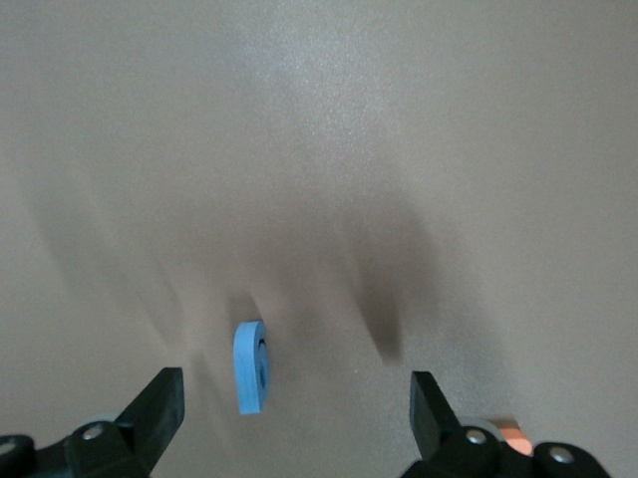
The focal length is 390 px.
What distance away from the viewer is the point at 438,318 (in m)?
0.16

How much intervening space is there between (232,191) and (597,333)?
16.3 centimetres

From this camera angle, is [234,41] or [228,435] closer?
[234,41]

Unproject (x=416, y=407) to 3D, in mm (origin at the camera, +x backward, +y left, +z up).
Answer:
(-139, -34, -60)

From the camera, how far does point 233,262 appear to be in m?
0.16

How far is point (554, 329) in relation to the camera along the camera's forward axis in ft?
0.53

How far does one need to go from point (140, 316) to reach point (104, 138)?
0.249ft

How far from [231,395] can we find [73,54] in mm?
156

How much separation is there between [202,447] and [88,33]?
0.596 ft

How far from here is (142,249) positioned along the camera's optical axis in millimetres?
163

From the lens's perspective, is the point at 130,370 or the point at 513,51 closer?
the point at 513,51

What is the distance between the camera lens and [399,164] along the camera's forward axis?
6.06 inches

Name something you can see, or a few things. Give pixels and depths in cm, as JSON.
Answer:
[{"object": "blue letter", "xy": [250, 365], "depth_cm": 14.5}]

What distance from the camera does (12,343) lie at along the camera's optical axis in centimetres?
17.1

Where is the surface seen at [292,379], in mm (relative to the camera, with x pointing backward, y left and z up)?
(-168, 13, -60)

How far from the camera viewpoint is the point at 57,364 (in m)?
0.17

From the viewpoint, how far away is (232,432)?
0.566 ft
